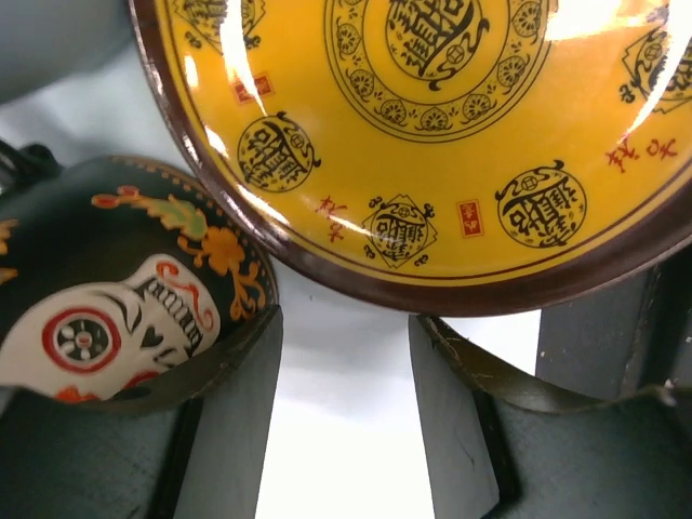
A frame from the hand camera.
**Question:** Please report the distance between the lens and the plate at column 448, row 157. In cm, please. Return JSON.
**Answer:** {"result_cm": 11.3}

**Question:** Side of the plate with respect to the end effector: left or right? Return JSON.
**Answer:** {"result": "right"}

